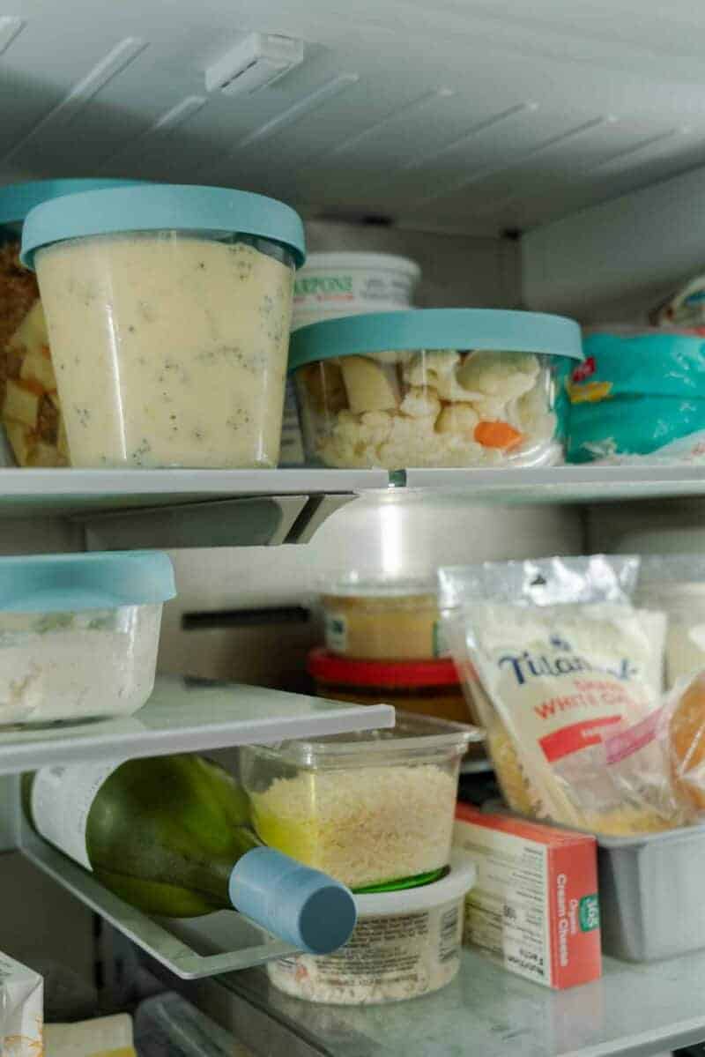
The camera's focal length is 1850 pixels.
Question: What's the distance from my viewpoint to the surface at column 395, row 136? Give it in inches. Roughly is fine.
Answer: ~40 in.

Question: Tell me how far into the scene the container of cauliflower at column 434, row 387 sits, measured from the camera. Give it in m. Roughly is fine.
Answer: ~0.94 m.

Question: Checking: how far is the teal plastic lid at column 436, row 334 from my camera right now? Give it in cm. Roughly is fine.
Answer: ~94 cm.

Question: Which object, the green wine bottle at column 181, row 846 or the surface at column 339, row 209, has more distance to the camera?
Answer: The surface at column 339, row 209.

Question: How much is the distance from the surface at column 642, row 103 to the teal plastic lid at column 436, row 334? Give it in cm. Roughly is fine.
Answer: ~18 cm.

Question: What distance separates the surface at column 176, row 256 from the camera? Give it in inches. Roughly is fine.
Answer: ~33 in.

